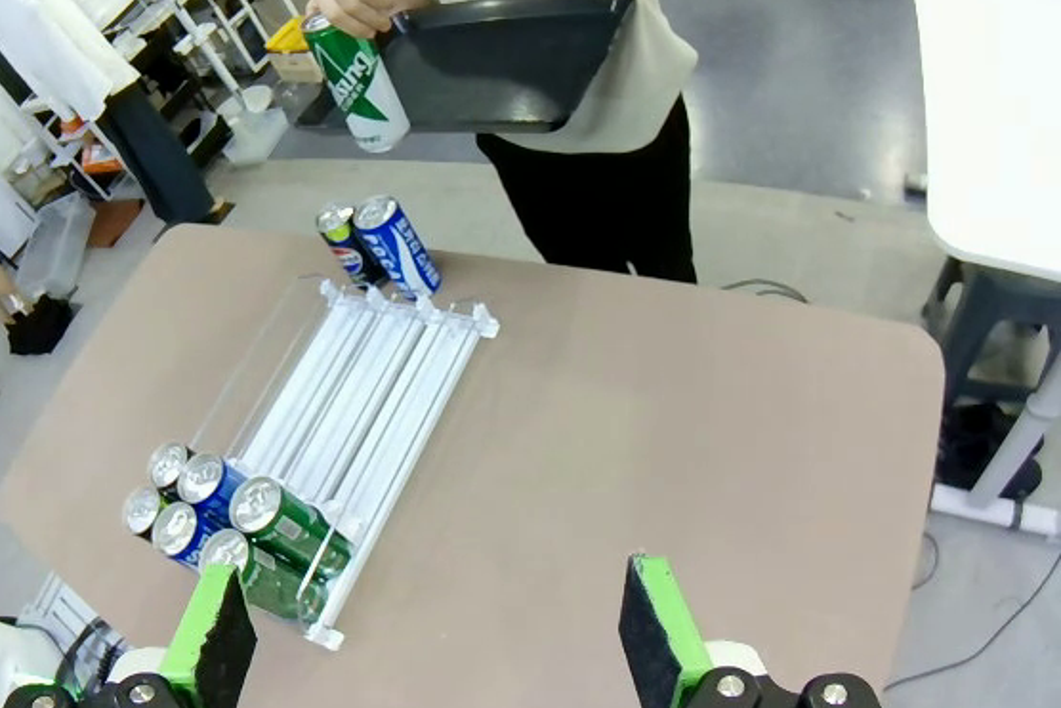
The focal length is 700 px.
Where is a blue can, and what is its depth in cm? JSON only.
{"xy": [380, 220], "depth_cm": 73.3}
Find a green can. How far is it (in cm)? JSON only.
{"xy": [270, 579], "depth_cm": 55.3}
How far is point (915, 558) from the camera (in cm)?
46.1
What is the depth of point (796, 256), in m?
1.682
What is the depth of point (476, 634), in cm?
57.3
